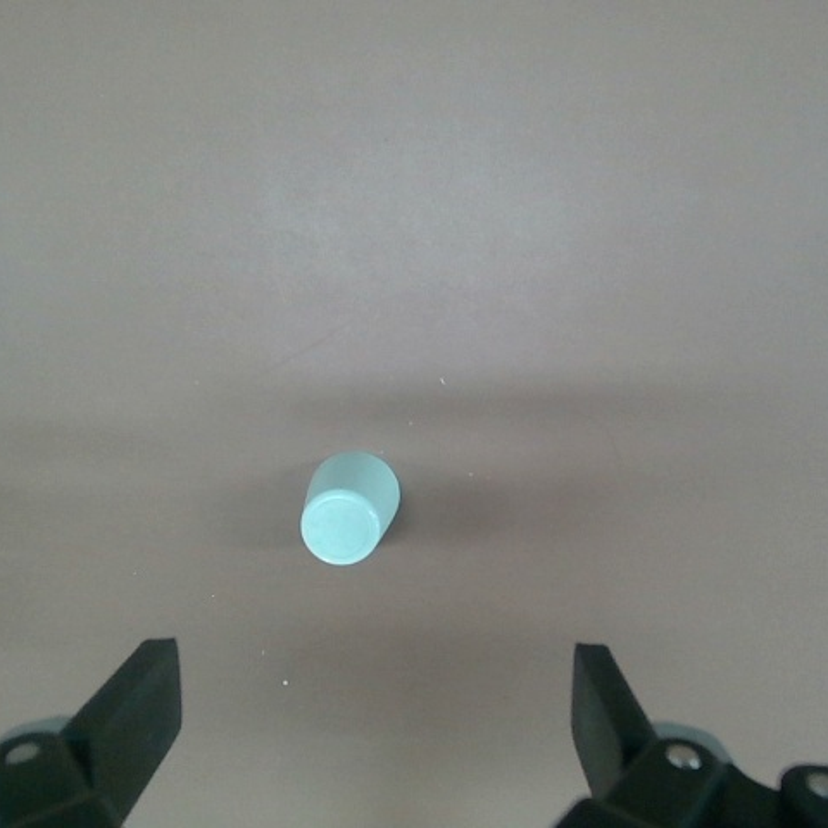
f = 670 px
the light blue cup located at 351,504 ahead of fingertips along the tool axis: 301mm
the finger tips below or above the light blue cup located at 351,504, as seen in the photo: Below
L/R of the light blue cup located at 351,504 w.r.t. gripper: Left
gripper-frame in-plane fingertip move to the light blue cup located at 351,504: Left 39mm / down 36mm
